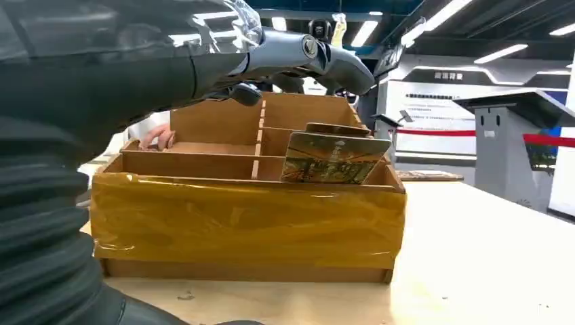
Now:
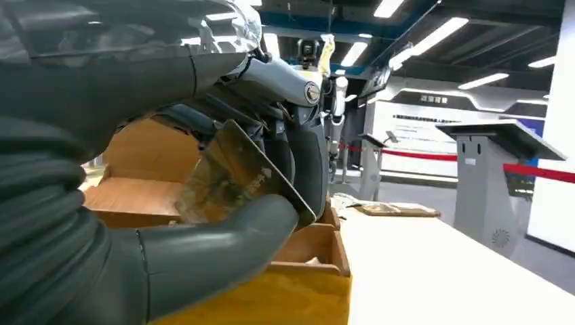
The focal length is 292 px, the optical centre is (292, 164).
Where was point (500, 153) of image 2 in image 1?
[520, 123]
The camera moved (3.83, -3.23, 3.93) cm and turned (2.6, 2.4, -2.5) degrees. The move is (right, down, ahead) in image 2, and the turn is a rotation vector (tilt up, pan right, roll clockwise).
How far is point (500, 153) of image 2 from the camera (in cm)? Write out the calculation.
Match in image 1: (520, 123)
Lens distortion: small
With the camera's turn undone = (520, 123) rotated by (-2.6, -2.4, 2.5) degrees = (501, 147)
Disparity in y = 147 - 153 = -6 px, too small to triangulate
Estimated depth ≈ 154.6 cm
